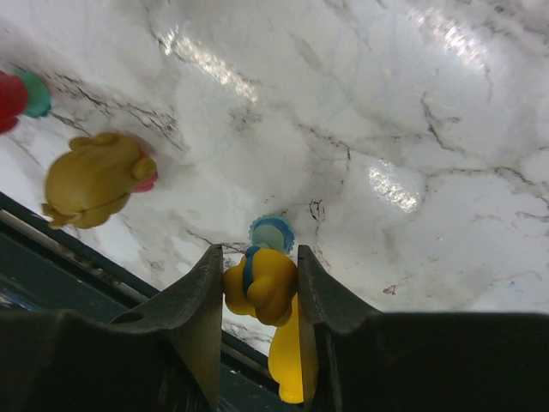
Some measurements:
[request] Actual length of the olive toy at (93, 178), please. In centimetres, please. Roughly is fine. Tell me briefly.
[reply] Around 5 centimeters, longest side.
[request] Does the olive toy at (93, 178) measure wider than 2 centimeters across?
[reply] yes
